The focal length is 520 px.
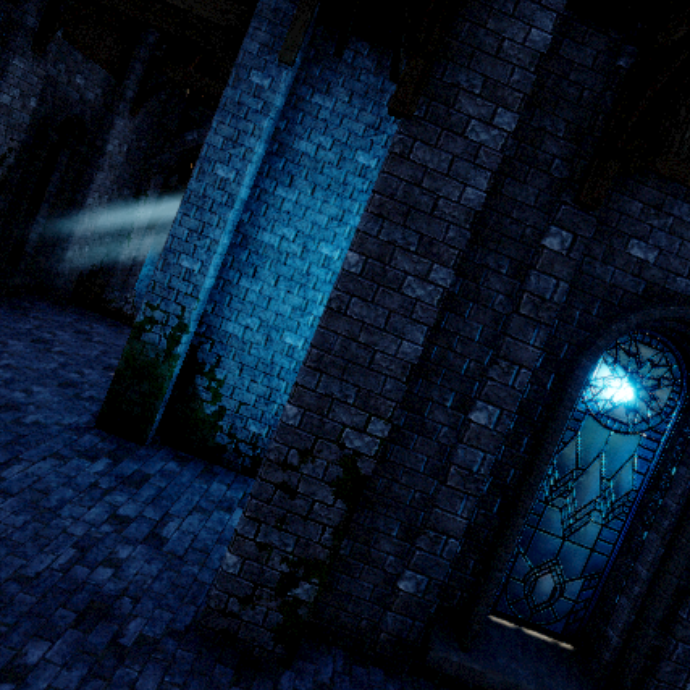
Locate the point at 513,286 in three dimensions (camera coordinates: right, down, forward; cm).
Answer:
(175, -62, 519)

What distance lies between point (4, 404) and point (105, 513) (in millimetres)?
2871

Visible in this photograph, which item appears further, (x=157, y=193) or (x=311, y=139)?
(x=157, y=193)

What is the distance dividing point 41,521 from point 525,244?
236 inches

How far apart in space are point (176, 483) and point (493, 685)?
4816 millimetres

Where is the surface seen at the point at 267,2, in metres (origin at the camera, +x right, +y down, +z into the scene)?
(-1.14, -5.12, 7.42)

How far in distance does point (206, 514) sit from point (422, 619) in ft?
10.7

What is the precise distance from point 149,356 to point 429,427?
4858 millimetres

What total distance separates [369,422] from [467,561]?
203 cm

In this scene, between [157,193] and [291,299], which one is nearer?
[291,299]

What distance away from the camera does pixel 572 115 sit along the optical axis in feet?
16.1

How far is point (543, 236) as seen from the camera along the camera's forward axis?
5072 mm

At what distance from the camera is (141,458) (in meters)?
8.20

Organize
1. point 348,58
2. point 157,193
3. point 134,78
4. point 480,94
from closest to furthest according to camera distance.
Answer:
point 480,94, point 348,58, point 134,78, point 157,193

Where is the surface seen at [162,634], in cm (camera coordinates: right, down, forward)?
(-167, 266, 525)

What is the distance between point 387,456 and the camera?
5.53 meters

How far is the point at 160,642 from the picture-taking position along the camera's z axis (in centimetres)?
515

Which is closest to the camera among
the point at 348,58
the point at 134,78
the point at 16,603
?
the point at 16,603

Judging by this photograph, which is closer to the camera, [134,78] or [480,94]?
[480,94]

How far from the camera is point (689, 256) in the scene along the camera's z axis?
16.5ft

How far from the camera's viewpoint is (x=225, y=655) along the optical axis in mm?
5267

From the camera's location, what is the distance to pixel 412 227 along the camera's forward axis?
467cm

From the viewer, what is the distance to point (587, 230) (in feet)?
16.4
